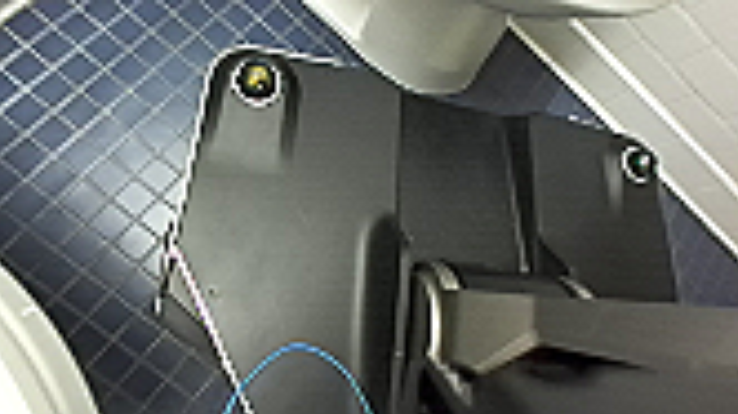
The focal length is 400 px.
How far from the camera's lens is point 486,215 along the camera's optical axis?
1.738ft

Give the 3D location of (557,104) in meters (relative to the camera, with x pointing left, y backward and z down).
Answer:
(-0.451, -0.960, -0.244)

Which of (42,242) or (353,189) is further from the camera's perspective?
(42,242)

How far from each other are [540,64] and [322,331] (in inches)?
34.46

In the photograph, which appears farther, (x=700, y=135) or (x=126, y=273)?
(x=700, y=135)

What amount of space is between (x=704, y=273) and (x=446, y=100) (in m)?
0.81

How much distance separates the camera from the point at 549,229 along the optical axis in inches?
20.23

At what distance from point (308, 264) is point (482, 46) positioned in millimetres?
555

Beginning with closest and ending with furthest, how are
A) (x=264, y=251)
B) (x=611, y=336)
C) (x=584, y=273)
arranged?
1. (x=611, y=336)
2. (x=264, y=251)
3. (x=584, y=273)

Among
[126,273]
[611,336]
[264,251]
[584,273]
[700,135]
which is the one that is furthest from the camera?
[700,135]

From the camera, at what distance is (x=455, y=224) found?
509 millimetres

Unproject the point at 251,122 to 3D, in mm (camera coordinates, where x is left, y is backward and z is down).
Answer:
(129, -437, -92)

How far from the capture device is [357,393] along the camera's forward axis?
374mm

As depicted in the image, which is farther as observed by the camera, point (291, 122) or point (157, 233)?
point (157, 233)

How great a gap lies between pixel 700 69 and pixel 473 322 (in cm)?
84.2

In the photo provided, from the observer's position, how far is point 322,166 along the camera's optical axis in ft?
1.47

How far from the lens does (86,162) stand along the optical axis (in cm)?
64.8

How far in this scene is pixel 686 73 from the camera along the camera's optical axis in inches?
32.46

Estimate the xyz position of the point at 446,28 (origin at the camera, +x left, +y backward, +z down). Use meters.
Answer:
(-0.132, -0.688, -0.303)

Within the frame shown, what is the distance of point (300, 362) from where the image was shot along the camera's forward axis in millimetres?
370

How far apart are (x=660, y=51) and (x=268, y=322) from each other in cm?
93.0

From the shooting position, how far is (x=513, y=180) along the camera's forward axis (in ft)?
1.84

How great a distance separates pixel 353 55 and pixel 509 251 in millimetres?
522
